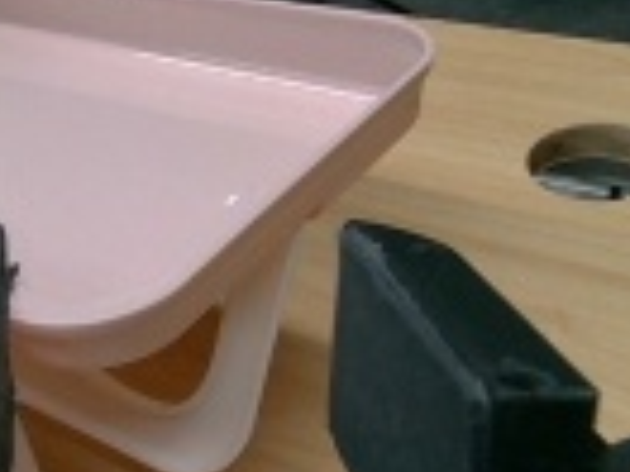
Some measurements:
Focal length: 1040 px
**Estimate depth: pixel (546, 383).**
approximately 7.7 centimeters

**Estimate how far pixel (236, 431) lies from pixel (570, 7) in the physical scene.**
approximately 166.8 centimeters

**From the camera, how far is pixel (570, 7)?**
approximately 182.8 centimeters

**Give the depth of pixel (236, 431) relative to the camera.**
approximately 27.3 centimeters

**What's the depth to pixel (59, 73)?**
approximately 35.8 centimeters

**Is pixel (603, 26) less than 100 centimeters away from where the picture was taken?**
no

